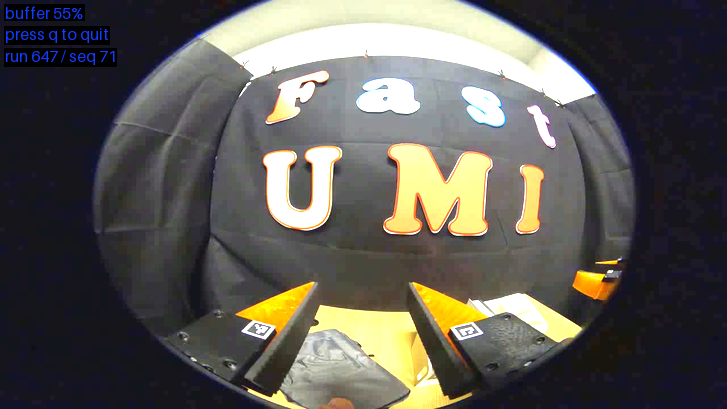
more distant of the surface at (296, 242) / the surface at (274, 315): surface at (296, 242)
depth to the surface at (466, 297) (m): 0.587
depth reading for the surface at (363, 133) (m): 0.523
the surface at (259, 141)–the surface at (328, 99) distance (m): 0.308
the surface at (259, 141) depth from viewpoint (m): 0.565
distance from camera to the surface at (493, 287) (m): 0.534
